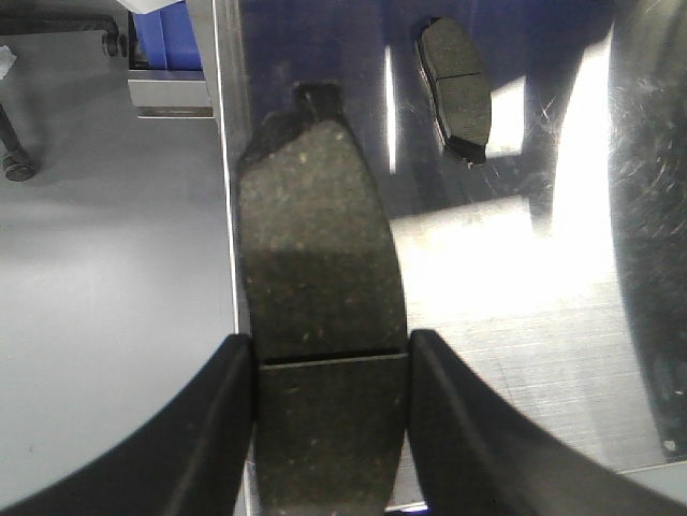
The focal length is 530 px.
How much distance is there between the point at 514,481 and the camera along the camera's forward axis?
2.59 inches

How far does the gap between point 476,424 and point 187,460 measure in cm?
4.2

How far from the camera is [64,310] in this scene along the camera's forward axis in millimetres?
1082

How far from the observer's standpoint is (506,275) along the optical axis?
317 mm

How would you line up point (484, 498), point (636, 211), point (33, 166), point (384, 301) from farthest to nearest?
point (33, 166), point (636, 211), point (384, 301), point (484, 498)

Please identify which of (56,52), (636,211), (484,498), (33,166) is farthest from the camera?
(56,52)

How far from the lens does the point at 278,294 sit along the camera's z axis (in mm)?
105

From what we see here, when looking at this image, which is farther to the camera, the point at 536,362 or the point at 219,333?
the point at 219,333

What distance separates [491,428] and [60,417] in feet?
3.68

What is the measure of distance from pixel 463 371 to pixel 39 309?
1162 millimetres

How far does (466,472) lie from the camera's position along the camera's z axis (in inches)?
3.14

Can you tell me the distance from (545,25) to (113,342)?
975mm

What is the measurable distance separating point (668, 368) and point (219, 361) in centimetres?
29.7

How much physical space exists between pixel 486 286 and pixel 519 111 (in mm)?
125

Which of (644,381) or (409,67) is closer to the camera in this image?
(644,381)

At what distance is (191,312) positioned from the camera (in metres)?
1.10

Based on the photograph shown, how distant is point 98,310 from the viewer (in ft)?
3.57

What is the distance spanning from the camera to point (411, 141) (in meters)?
0.34

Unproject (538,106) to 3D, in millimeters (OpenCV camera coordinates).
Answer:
(138, -87, 359)

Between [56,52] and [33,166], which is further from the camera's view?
[56,52]

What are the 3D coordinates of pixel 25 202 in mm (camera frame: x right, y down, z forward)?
(-657, -73, 1152)

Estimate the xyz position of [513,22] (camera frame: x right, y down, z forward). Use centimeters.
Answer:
(12.9, -15.3, 38.2)

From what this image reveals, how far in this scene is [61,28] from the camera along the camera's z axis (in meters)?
1.23
